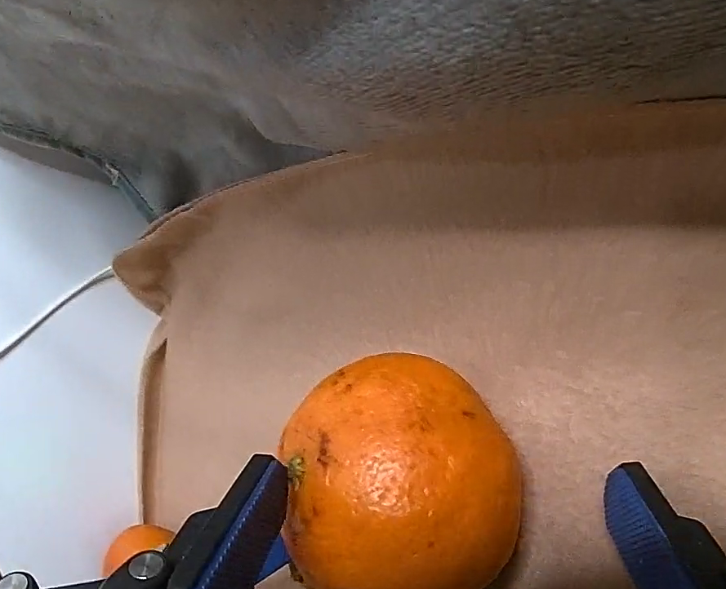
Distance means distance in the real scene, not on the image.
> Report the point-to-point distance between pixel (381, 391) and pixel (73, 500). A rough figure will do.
about 28 cm
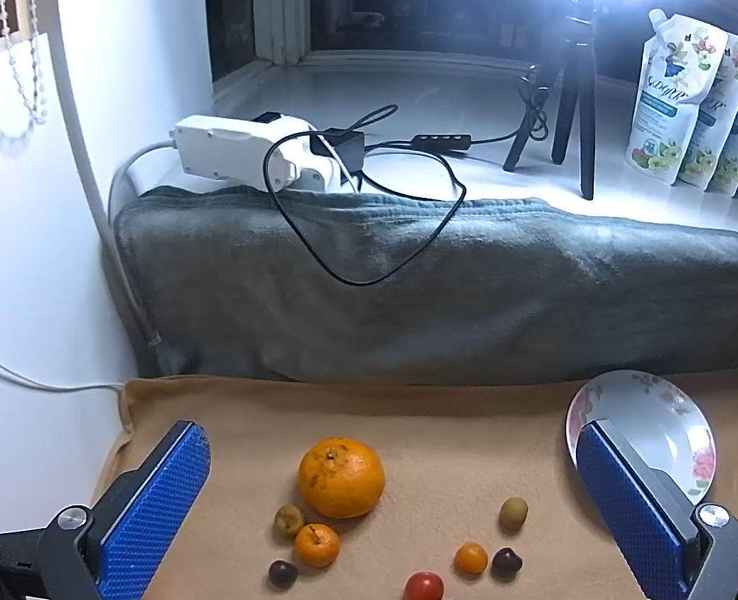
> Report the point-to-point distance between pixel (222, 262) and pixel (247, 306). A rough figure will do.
about 5 cm
